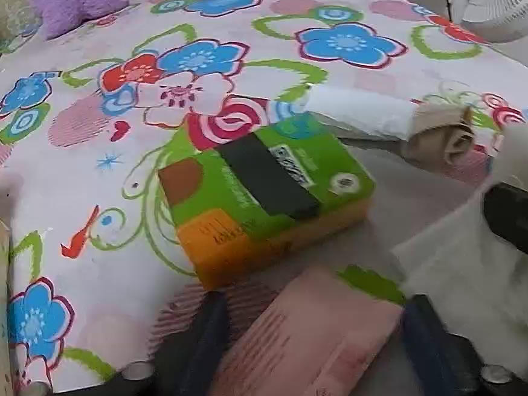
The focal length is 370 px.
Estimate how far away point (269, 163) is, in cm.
14.3
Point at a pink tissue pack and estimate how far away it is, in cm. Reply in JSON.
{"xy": [284, 393], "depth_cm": 9.9}
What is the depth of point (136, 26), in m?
0.32
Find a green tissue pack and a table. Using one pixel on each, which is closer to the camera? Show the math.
Green tissue pack: at (266, 194), depth: about 13.3 cm
Table: at (248, 48), depth: about 26.0 cm
Depths: 13.3 < 26.0
Closer: green tissue pack
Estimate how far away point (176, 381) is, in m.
0.07
